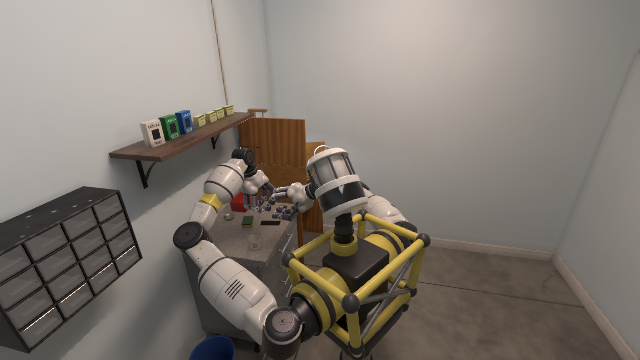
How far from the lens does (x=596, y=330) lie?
1.973 metres

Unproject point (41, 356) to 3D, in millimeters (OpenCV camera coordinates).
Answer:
(-924, 586, 957)

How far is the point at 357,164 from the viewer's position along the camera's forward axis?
104.95 inches

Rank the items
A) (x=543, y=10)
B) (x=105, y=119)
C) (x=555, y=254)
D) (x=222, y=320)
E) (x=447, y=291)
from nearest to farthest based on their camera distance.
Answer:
(x=105, y=119) < (x=222, y=320) < (x=543, y=10) < (x=447, y=291) < (x=555, y=254)

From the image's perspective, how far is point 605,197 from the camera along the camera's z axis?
80.96 inches

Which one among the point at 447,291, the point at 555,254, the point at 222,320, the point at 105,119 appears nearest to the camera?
the point at 105,119

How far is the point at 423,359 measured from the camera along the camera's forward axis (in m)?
1.810

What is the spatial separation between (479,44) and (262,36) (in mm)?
1642

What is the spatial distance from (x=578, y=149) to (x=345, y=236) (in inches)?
87.93

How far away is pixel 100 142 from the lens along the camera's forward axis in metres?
1.093

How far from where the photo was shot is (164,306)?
1.501m

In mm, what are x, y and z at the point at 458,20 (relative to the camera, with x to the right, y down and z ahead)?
(979, -1127, 2039)

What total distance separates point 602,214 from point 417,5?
2.001 metres

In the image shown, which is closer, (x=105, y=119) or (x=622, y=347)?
(x=105, y=119)

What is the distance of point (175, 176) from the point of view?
149.9cm

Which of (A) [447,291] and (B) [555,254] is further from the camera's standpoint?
(B) [555,254]

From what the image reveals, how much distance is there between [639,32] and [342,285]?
2.507 metres

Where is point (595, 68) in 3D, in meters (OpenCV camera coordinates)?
(1.883, -0.762, 1.971)

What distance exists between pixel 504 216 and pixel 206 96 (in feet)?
8.458

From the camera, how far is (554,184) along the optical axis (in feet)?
7.674

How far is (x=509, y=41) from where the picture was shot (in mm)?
2021

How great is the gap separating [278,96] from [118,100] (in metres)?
1.548

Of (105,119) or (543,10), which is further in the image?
(543,10)
